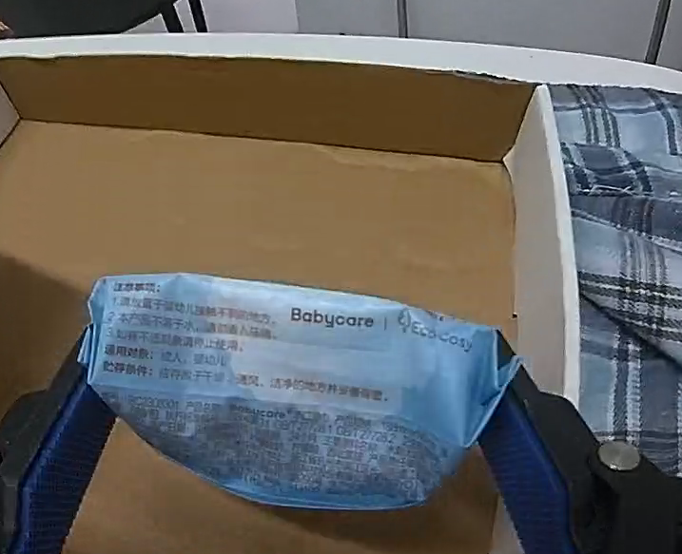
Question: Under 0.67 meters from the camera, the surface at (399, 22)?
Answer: No.

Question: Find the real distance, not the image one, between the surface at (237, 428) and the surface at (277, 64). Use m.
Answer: 0.147 meters.

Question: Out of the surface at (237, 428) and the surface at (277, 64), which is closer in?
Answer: The surface at (237, 428).

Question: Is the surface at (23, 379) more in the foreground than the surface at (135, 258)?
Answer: Yes.

